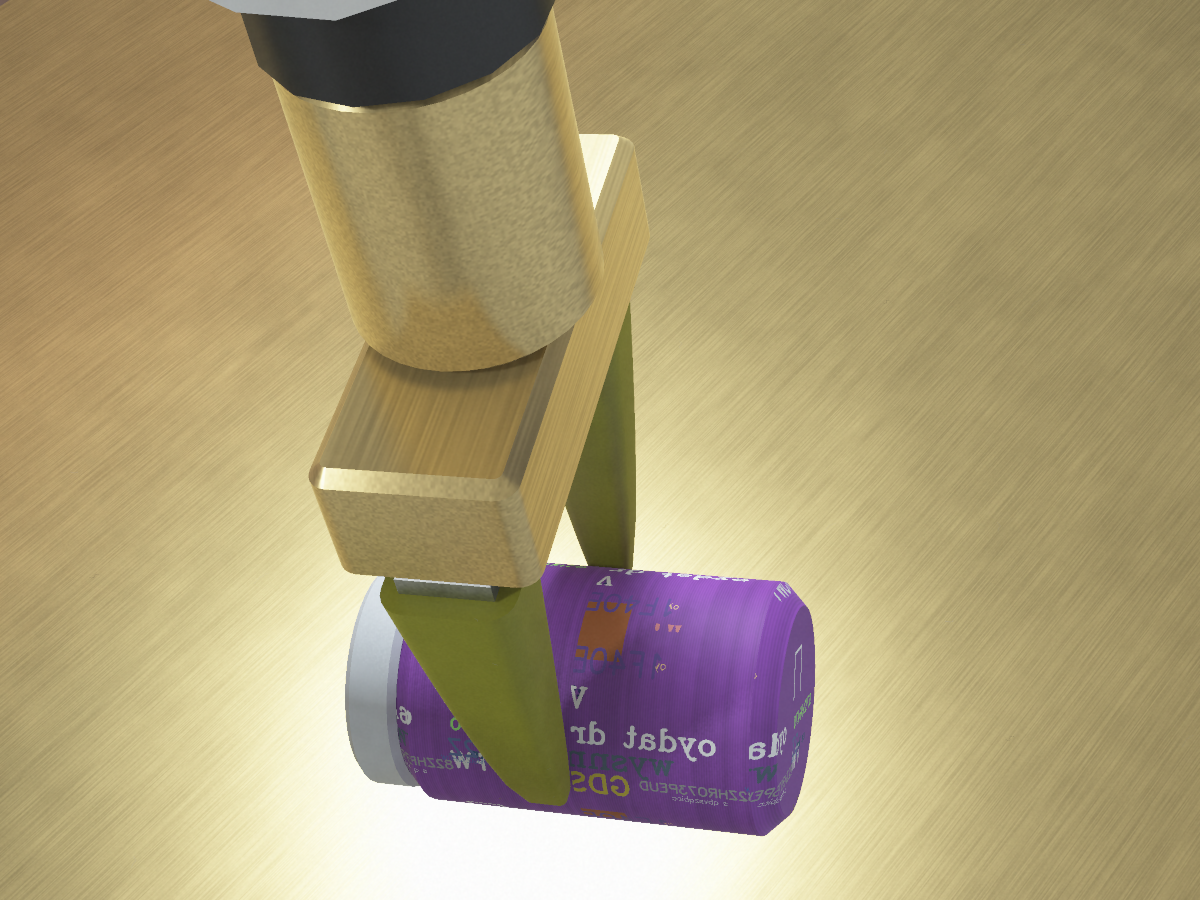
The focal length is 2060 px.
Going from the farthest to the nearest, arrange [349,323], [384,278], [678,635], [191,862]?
[349,323] > [191,862] > [678,635] > [384,278]

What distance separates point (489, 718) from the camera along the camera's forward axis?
49.4 centimetres

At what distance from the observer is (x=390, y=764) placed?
22.35 inches

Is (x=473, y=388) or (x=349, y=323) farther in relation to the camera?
(x=349, y=323)

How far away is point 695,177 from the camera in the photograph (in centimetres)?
91.8

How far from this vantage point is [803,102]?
0.951 m

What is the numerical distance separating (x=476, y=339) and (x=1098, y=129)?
57.4 cm

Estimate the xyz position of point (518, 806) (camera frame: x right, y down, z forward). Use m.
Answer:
(-0.022, 0.098, 0.568)

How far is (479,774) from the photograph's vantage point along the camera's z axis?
0.556 metres

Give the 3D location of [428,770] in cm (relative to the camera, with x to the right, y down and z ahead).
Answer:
(-4.7, 8.7, 56.1)

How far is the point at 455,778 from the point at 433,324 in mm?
170

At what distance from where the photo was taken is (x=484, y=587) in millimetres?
453

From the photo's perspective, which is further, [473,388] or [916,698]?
[916,698]

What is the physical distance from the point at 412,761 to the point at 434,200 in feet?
0.660

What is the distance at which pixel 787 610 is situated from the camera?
1.799 feet

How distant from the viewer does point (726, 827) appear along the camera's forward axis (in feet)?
1.804

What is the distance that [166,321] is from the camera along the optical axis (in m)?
0.860

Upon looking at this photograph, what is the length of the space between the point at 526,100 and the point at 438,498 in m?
0.085

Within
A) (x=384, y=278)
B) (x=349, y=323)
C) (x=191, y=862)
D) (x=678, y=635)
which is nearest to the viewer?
(x=384, y=278)

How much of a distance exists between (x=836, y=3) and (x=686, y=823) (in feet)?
1.817

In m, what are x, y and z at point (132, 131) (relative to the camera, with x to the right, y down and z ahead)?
(-0.213, -0.145, 0.937)

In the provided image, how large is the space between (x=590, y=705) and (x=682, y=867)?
0.576 feet

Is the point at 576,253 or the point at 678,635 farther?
the point at 678,635
